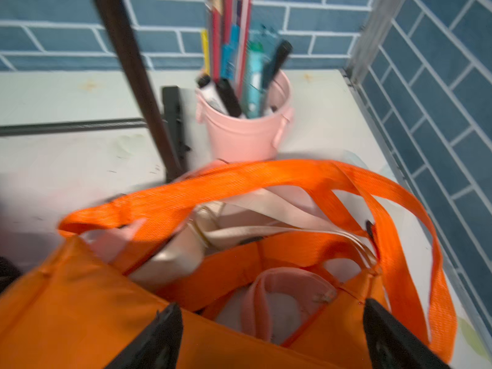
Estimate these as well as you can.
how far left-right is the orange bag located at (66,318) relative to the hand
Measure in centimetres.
Left 12.5 centimetres
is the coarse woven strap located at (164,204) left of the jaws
Yes
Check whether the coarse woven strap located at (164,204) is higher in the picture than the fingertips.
Yes
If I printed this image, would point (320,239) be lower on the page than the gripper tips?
No
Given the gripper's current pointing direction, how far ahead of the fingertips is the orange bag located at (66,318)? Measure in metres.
0.018 metres
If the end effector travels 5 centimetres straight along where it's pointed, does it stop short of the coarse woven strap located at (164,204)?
Yes
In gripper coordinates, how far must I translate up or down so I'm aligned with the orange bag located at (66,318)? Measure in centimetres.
Down 3.5 centimetres
